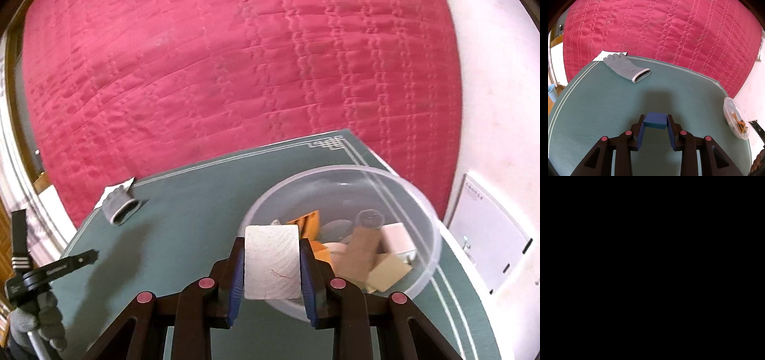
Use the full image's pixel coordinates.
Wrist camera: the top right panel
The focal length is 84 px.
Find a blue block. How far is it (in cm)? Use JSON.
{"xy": [655, 120], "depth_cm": 10.8}
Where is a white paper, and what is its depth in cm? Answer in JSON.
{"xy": [602, 56], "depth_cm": 29.3}
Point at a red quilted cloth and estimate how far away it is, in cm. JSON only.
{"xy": [663, 33], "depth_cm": 31.7}
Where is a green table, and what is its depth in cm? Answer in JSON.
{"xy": [602, 105], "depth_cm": 15.5}
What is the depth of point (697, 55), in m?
0.393
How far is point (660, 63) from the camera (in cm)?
38.0
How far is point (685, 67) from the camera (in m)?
0.442
